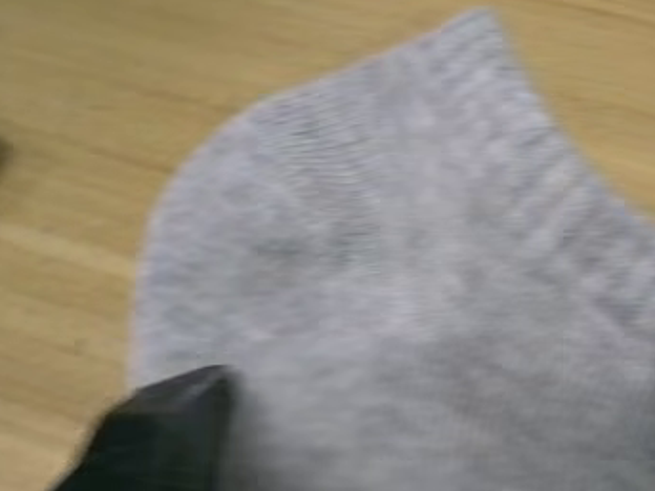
Input: Is pixel x=8, y=92 or pixel x=646, y=295 the nearer one?
Output: Pixel x=646, y=295
Input: Please report the distance between the lens and pixel x=113, y=216. (in cm)
Output: About 13.0cm
Input: how far away is pixel x=126, y=18 from the camera in this shot
(in cm)
Output: About 15.5cm
